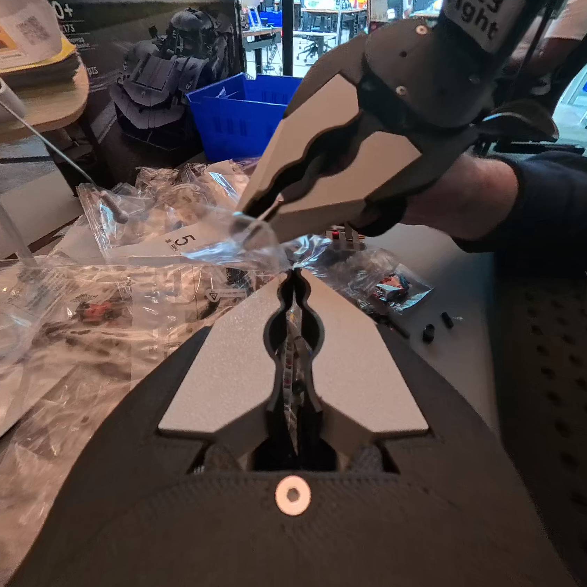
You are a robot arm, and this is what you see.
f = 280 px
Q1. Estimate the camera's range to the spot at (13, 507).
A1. 16.1 cm.

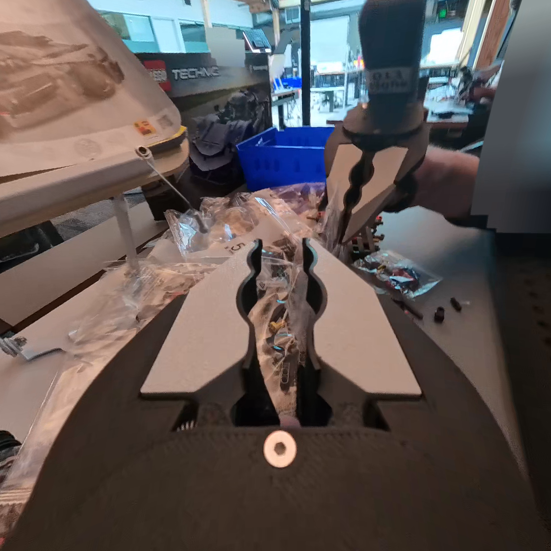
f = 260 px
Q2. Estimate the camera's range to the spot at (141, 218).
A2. 54.6 cm.

